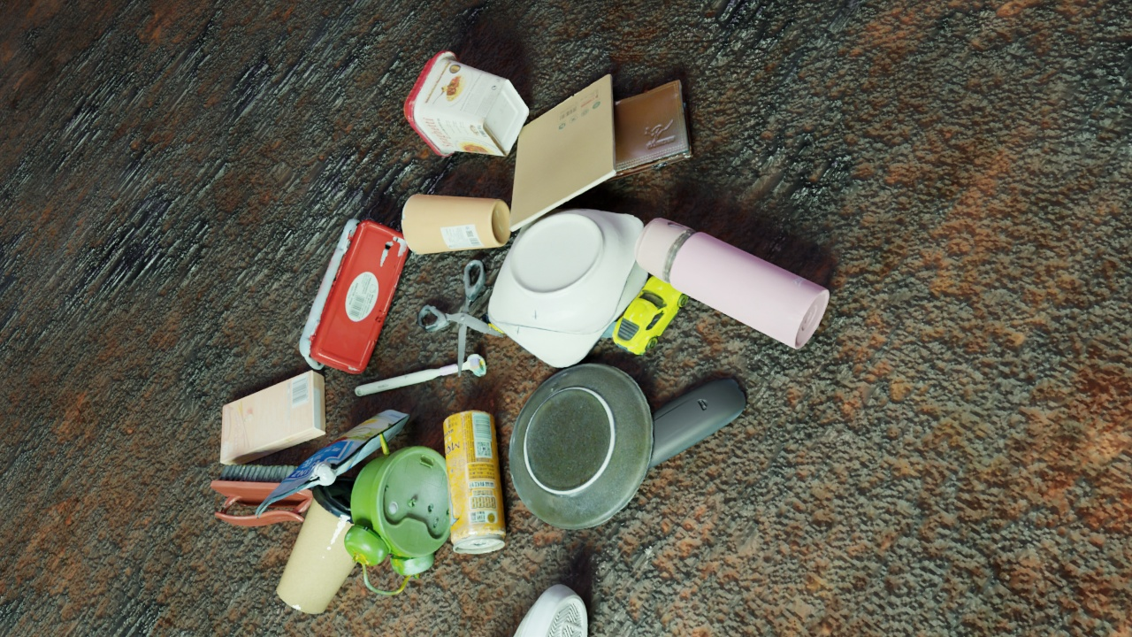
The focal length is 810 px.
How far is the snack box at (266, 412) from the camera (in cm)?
107.2
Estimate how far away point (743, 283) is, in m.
0.798
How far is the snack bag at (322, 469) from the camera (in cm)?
89.9
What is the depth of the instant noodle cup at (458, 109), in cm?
107.2
